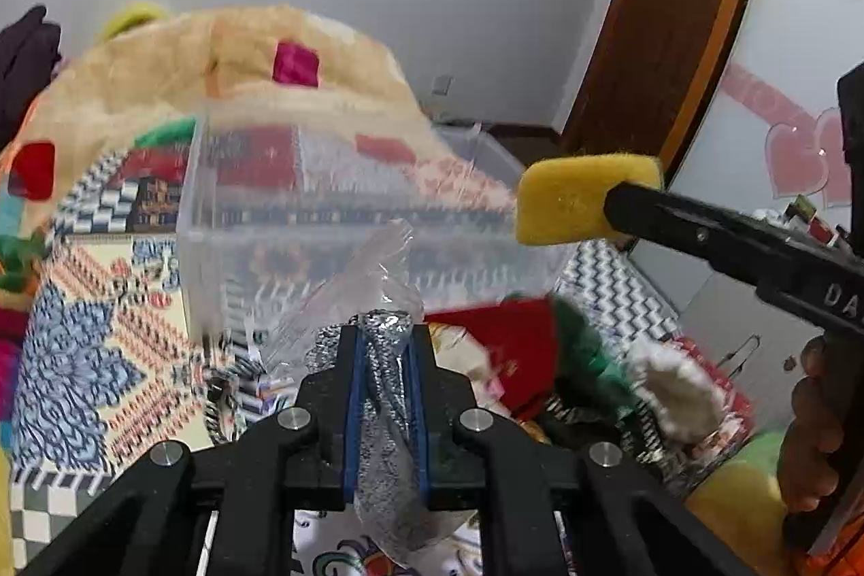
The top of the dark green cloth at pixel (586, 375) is 0.08 m above the bed.
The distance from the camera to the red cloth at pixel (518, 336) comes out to 0.18 m.
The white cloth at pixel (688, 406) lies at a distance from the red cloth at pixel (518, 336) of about 0.17 m.
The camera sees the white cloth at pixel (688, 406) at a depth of 0.21 m.
